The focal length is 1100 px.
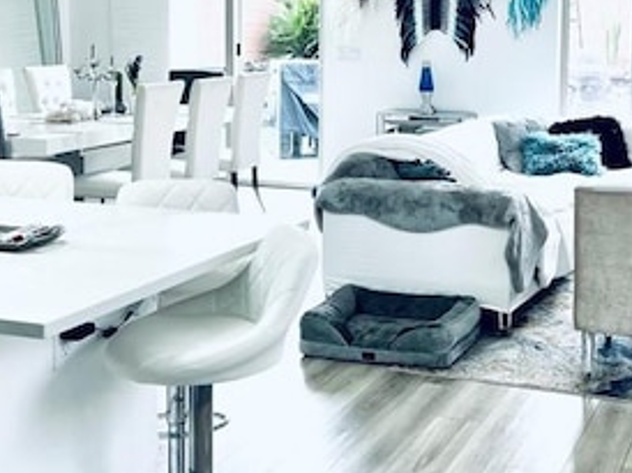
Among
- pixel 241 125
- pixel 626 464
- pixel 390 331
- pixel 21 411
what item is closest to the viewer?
pixel 21 411

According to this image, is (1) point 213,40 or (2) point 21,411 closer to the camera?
(2) point 21,411

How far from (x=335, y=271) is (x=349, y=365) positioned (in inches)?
26.0

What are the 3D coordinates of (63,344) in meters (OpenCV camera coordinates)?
(-0.57, 0.24, 2.63)

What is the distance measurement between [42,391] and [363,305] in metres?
2.59

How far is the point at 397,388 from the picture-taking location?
4.30 metres

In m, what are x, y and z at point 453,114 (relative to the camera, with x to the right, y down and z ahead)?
(1.03, -0.91, 8.19)

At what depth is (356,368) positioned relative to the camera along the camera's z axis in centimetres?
457

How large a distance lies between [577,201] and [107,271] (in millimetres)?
2218

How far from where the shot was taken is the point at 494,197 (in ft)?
15.6

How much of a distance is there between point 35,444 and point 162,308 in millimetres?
434

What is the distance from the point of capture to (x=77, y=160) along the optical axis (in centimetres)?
626

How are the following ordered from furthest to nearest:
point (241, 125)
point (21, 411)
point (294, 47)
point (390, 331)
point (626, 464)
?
point (294, 47) → point (241, 125) → point (390, 331) → point (626, 464) → point (21, 411)

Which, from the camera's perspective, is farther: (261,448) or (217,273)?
(261,448)

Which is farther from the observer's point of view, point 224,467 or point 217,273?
point 224,467

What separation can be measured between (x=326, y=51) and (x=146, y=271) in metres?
6.48

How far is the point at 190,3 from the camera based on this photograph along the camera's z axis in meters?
9.22

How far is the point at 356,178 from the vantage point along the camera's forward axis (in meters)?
5.14

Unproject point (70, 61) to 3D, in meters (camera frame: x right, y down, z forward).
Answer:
(-2.09, -1.50, 9.54)

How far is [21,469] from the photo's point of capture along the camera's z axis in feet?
8.29

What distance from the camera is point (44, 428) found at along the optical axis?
102 inches

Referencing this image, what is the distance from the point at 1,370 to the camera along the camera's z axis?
2432 millimetres

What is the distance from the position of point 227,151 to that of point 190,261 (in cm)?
486
